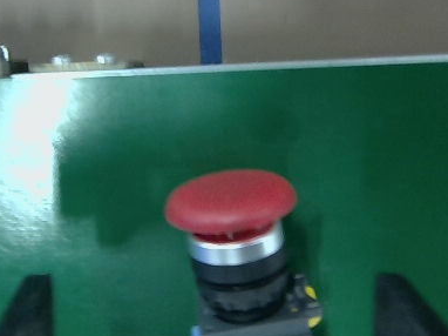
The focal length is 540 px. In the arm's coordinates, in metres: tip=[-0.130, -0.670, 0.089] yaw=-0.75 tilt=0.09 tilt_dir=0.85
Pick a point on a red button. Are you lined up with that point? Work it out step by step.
Red button: pixel (237, 201)
Spot straight below the gripper: (217, 279)
Offset right in the image ≈ 0.007 m
Offset up in the image ≈ 0.023 m
Image right, in the arm's axes = (cos(yaw), sin(yaw)) = (cos(-0.75), sin(-0.75)) = (0.732, -0.682)
Image up, in the arm's axes = (-sin(yaw), cos(yaw)) = (0.682, 0.732)
Move = offset right × image right + offset up × image up = 0.007 × (0.732, -0.682) + 0.023 × (0.682, 0.732) = (0.021, 0.012) m
Goal = tip + move = (-0.130, -0.670) + (0.021, 0.012) = (-0.109, -0.658) m
Distance to move = √(0.021² + 0.012²) = 0.024 m
Lined up (within 0.02 m)? 0.024 ≥ 0.02, so no
